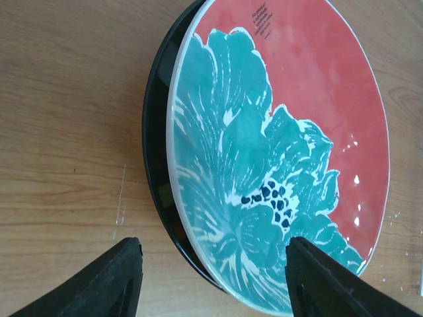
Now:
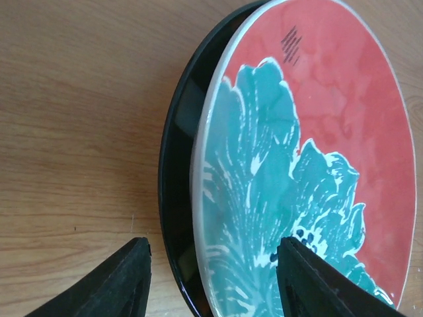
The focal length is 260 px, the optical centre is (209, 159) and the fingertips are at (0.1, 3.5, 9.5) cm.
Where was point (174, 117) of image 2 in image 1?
[157, 72]
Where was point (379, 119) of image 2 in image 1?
[351, 95]
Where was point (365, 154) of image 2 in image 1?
[338, 124]
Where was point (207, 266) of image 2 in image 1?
[177, 182]
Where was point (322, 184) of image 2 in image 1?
[294, 146]
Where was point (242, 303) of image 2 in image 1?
[211, 226]
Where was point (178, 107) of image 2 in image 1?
[160, 64]
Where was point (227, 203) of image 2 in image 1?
[199, 141]
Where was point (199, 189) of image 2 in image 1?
[171, 116]
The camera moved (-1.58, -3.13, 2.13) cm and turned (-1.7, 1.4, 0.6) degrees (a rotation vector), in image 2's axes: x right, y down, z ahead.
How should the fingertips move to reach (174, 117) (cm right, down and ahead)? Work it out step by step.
Same point in image 1: (157, 72)
Lens distortion: small
Corrected for the turn = (157, 72) rotated by (1.7, -1.4, -0.6) degrees = (149, 63)
Shift in y = 63 - 117 = -54 px
Pixels from centre = 63 - 159 = -96 px
Depth = (focal length * move down - pixels from centre * move ahead) / shift = (260 * (-3.13) - (-96) * 2.13) / (-54) = (-813.8 - (-204.48)) / (-54) = -609.32 / (-54) = 11.3 cm
Right of the camera = (x - centre x) * depth / focal length = (174 - 209) * 11.3 / 260 = -1.5 cm
Down from the camera = (y - centre y) * depth / focal length = (117 - 159) * 11.3 / 260 = -1.8 cm
From the fingertips = (right, down, depth) - fingertips = (-1.5, -1.8, 11.3) - (0.1, 3.5, 9.5) = (-1.6, -5.3, 1.8) cm
Between the fingers? no
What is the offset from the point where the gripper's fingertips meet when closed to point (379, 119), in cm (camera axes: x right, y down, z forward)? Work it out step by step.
Same point in image 1: (351, 95)
Lens distortion: small
Corrected for the turn = (351, 95) rotated by (1.7, -1.4, -0.6) degrees = (343, 86)
Shift in x = 343 - 379 = -36 px
Pixels from centre = 343 - 209 = 134 px
Depth = (focal length * move right - pixels from centre * move ahead) / shift = (260 * (-1.58) - 134 * 2.13) / (-36) = (-410.8 - 285.42) / (-36) = -696.22 / (-36) = 19.3 cm
Right of the camera ≈ 12.8 cm
Down from the camera ≈ -3.0 cm
From the fingertips = (right, down, depth) - fingertips = (12.8, -3.0, 19.3) - (0.1, 3.5, 9.5) = (12.7, -6.5, 9.8) cm
Between the fingers? no
